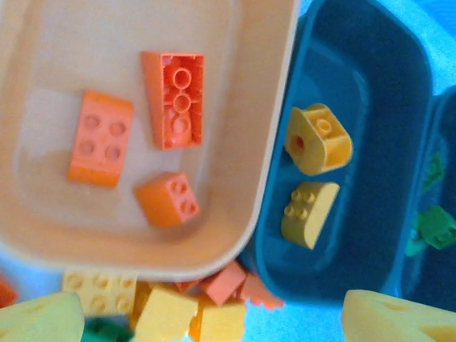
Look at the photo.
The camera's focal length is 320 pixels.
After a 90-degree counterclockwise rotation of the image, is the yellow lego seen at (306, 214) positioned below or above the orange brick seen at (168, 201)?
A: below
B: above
B
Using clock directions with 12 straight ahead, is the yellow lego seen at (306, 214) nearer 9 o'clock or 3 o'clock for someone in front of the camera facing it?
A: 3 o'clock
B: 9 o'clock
B
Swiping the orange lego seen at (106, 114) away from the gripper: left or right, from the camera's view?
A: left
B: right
A
